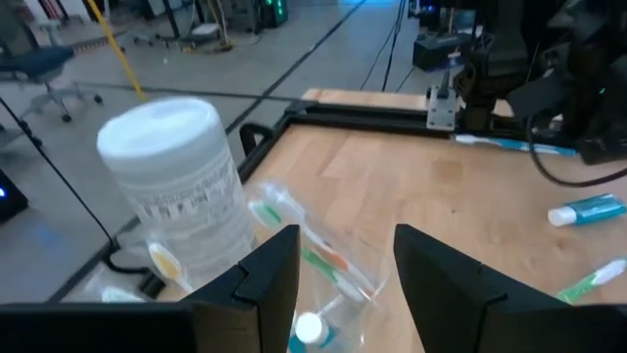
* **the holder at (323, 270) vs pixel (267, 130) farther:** pixel (267, 130)
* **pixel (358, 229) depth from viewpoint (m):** 0.4
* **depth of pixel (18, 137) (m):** 2.5
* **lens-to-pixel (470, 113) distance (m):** 0.6
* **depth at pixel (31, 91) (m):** 3.1
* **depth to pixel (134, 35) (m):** 4.4
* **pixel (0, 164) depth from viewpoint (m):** 2.3
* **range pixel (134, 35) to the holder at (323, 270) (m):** 5.2
